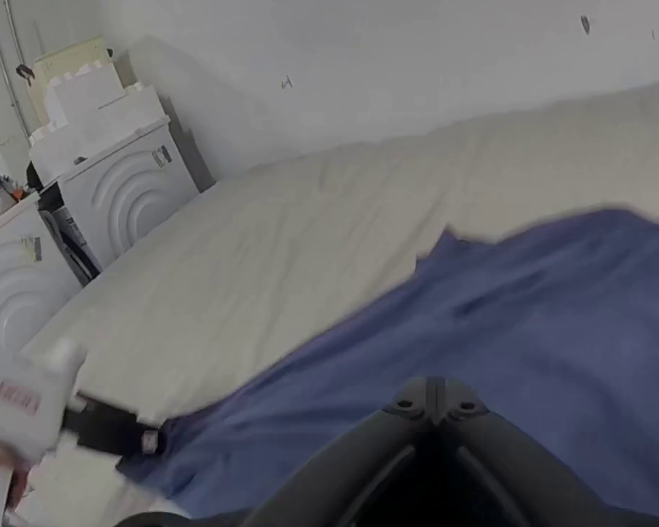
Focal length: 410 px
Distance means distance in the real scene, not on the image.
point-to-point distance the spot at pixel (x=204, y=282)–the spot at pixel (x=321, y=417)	18.8 in
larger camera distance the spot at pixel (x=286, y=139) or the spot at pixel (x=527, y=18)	the spot at pixel (x=286, y=139)
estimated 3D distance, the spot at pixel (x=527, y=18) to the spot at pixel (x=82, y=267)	64.5 in
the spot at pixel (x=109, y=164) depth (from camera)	54.6 in
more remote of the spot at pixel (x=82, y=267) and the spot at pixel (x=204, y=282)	the spot at pixel (x=82, y=267)
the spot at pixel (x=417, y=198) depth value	26.9 in
